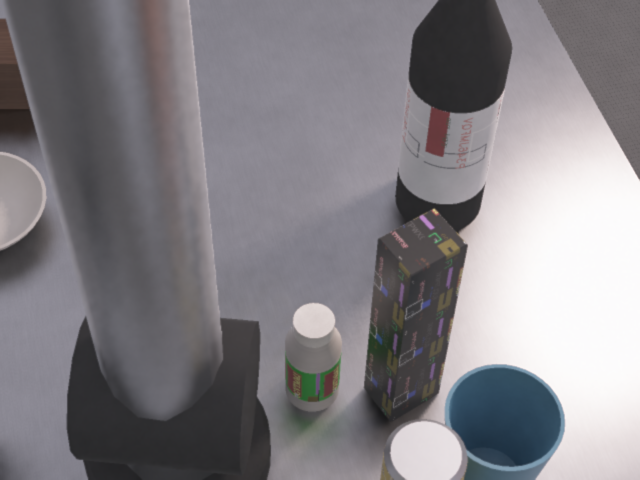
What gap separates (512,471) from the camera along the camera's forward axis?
0.784m

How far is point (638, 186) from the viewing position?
1.064 metres

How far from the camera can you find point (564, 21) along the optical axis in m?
2.536

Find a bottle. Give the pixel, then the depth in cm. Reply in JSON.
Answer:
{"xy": [312, 358], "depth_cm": 86.4}

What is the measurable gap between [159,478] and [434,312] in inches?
8.83

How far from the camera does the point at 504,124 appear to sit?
43.57 inches

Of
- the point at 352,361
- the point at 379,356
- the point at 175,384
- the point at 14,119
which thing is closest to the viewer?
the point at 175,384

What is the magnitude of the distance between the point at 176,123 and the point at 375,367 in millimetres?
385

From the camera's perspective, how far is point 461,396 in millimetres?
837

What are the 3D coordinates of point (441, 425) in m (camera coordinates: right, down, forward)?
(0.078, 0.119, 0.765)

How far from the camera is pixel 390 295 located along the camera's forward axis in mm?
804

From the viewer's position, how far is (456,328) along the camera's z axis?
3.180 feet

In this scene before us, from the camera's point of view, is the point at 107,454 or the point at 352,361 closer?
the point at 107,454

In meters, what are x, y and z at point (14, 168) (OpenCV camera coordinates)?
(-0.266, -0.062, 1.038)

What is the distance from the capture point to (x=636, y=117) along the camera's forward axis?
93.32 inches

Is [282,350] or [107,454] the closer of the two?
[107,454]

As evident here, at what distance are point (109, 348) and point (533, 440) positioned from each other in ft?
1.075

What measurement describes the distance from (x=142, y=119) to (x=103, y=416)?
0.954ft
